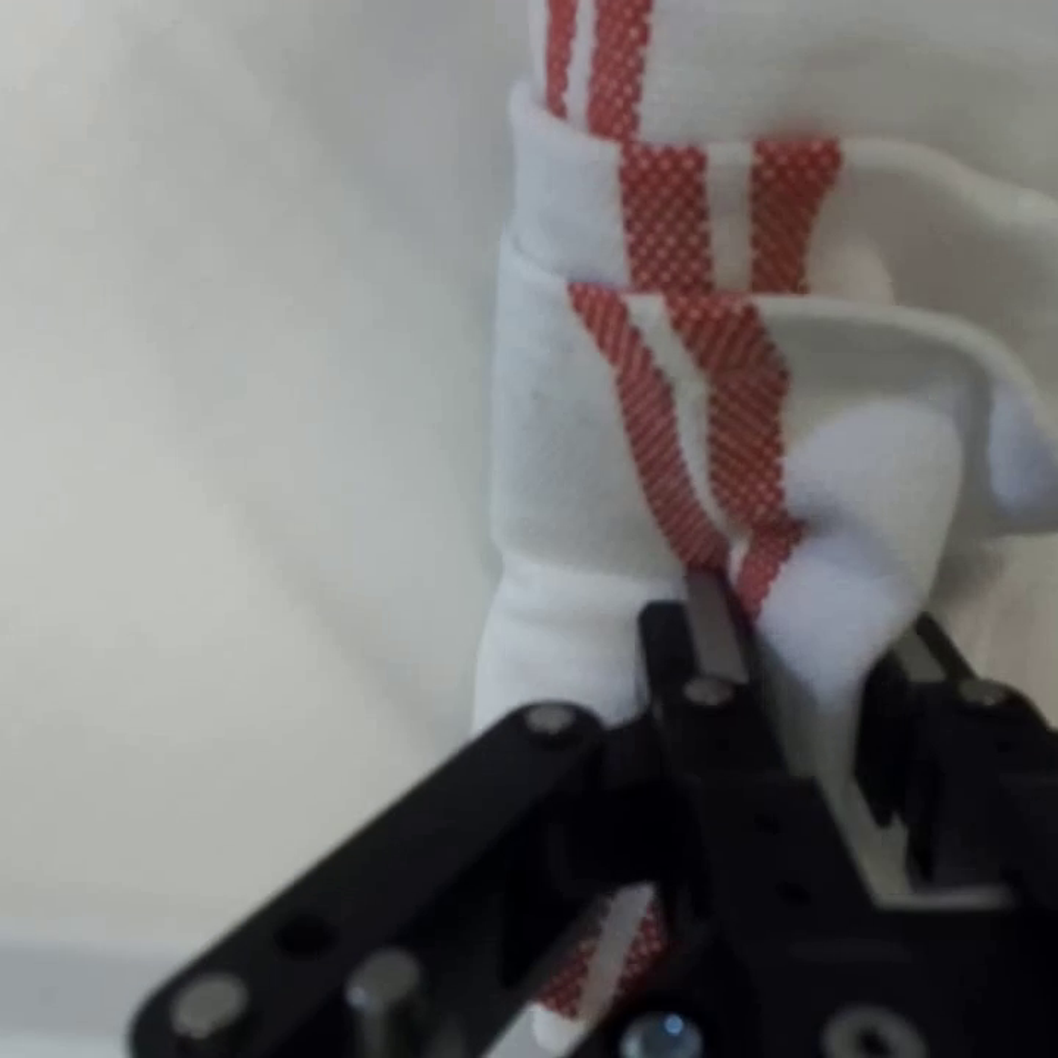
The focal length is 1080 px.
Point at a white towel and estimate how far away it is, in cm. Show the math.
Position in the image: (841, 244)
Opposite edges: (495, 372), (1052, 408)
Size in the image = √((1052 − 495)² + (408 − 372)²) = 558 px
Actual size ≈ 7.8 cm
Distance from the camera = focal length × actual size ÷ size in the image = 1080 × 7.8 ÷ 558 = 15.1 cm
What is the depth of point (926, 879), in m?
0.13
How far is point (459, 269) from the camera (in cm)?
18.4
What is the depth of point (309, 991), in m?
0.08
